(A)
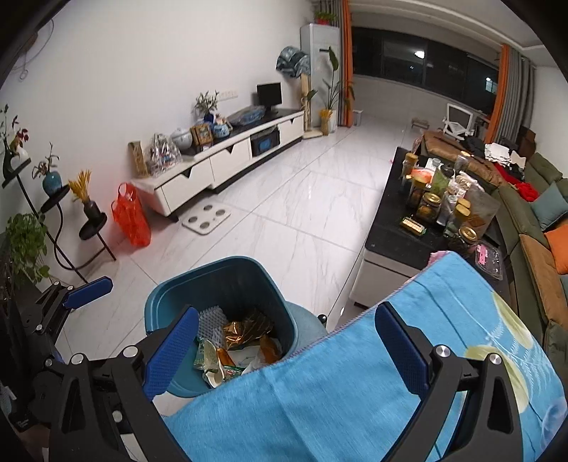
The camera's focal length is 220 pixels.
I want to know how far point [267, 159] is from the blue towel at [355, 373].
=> Somewhere around 2.20 m.
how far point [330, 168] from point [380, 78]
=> Looks like 2.91 m.
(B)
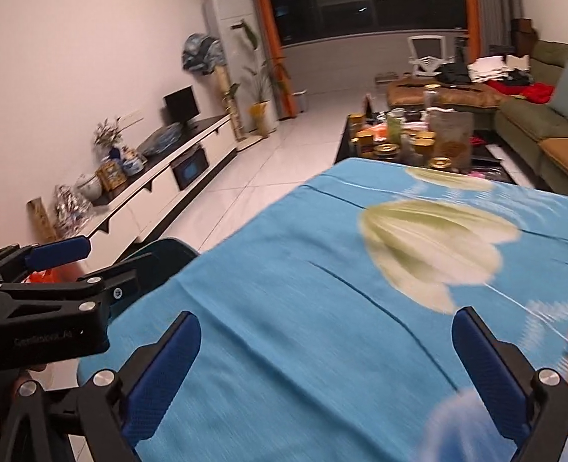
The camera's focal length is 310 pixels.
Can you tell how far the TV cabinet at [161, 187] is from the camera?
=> The camera is 1.94 m from the TV cabinet at [161, 187].
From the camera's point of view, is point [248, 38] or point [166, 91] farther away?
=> Point [248, 38] is the more distant one.
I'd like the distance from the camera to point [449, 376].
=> It's 0.15 m away.
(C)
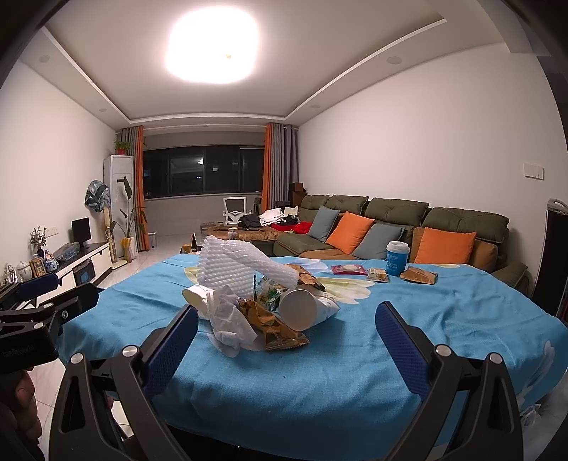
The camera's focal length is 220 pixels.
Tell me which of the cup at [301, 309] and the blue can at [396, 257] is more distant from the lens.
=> the blue can
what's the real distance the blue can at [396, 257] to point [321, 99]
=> 3.01 m
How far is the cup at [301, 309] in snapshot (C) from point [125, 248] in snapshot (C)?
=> About 3.46 m.
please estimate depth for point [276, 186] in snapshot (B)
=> About 2.15 m.
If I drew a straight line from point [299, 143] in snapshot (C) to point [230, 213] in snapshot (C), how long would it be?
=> Looks like 1.88 m.
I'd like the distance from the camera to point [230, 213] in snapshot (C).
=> Approximately 3.88 m.
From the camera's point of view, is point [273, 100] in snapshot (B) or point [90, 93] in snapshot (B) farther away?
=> I think point [273, 100] in snapshot (B).
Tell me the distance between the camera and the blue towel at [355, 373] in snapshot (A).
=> About 0.17 m.
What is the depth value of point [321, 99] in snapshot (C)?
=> About 2.57 m from the camera.
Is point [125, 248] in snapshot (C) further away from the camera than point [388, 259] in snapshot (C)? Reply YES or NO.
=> YES
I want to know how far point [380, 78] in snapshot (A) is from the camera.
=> Depth: 2.89 m.
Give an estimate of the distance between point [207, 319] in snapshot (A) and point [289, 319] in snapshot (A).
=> The distance is about 0.18 m.
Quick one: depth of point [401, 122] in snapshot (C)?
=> Close to 1.69 m.
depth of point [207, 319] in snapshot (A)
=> Close to 0.36 m.
